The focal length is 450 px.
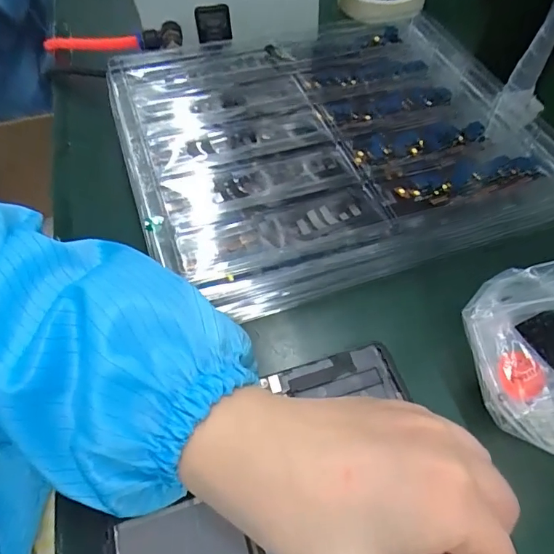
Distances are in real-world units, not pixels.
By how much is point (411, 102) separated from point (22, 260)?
27.9 centimetres

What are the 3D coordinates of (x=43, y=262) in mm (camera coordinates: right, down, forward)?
(-109, -7, 214)

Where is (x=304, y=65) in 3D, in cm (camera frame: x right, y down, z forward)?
(2.2, -16.6, 35.8)

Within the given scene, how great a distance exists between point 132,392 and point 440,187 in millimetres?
227

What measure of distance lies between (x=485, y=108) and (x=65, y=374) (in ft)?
1.053

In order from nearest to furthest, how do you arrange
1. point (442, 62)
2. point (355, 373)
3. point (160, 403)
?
point (160, 403) → point (355, 373) → point (442, 62)

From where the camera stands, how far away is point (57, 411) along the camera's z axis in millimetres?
183

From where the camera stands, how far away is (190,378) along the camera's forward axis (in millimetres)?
176

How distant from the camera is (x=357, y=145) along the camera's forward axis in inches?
12.16

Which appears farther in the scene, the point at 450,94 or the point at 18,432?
the point at 450,94

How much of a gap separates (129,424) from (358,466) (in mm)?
82

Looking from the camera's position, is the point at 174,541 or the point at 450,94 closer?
the point at 174,541

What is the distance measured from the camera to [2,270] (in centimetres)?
21.1

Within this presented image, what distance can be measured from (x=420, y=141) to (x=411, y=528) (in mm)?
252

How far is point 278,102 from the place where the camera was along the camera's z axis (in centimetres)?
32.6

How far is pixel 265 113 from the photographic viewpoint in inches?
12.88

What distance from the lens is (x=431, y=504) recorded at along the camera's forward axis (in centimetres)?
14.5

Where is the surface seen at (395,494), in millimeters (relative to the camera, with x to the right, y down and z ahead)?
(39, 71, 147)

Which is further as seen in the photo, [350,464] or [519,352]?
[519,352]

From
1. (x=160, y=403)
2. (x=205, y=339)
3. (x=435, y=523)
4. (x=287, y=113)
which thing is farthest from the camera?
(x=287, y=113)

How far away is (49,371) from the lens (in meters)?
0.177

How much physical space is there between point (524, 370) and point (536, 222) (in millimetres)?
111

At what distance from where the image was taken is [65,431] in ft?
0.613
